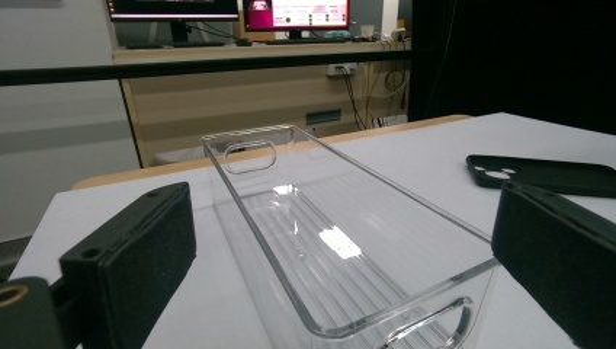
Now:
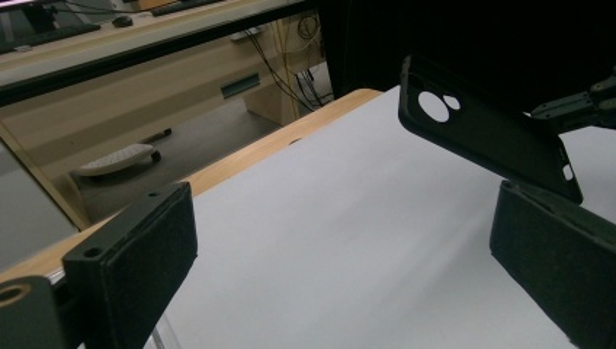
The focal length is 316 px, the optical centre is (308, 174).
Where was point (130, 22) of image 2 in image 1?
[250, 43]
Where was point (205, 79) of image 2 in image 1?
[296, 103]
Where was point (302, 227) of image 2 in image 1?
[426, 174]
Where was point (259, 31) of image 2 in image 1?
[352, 72]
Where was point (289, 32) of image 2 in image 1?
[377, 81]
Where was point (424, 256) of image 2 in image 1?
hidden
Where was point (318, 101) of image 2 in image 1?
hidden
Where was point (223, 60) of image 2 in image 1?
[315, 90]
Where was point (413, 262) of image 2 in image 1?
hidden
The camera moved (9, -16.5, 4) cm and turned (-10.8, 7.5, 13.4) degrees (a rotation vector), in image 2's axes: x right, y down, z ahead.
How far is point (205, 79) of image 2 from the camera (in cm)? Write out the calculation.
Match in image 1: (296, 103)
Lens distortion: small
Corrected for the turn = (296, 103) rotated by (10.8, -7.5, -13.4) degrees = (227, 46)
Parallax in y = 46 - 79 = -33 px
Pixels from centre = 46 - 174 = -128 px
Depth = (focal length × move down - pixels from centre × move ahead) / parallax = (316 × (-16.5) - (-128) × 4) / (-33) = (-5214 - (-512)) / (-33) = -4702 / (-33) = 142.5 cm
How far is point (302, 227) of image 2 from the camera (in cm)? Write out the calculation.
Match in image 1: (426, 174)
Lens distortion: small
Corrected for the turn = (426, 174) rotated by (10.8, -7.5, -13.4) degrees = (373, 93)
Parallax in y = 93 - 227 = -134 px
Pixels from centre = 93 - 174 = -81 px
Depth = (focal length × move down - pixels from centre × move ahead) / parallax = (316 × (-16.5) - (-81) × 4) / (-134) = (-5214 - (-324)) / (-134) = -4890 / (-134) = 36.5 cm
